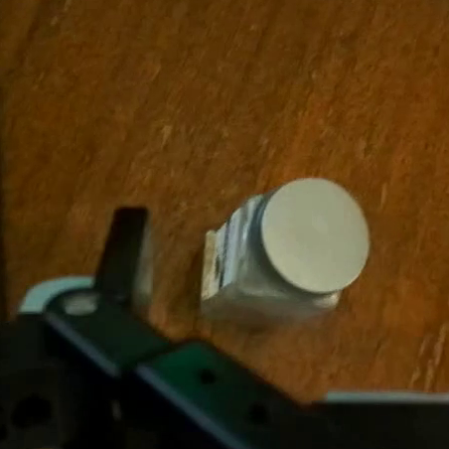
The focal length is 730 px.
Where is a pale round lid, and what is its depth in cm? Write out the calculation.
Location: (313, 226)
Edge pixels: (289, 182), (342, 288)
Apparent size = √((342 - 289)² + (288 - 182)²) = 119 px
Actual size ≈ 4.2 cm
Distance = focal length × actual size / apparent size = 730 × 4.2 / 119 = 25.8 cm
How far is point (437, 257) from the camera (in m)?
0.39
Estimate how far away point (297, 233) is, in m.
0.26
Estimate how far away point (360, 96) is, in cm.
40.7
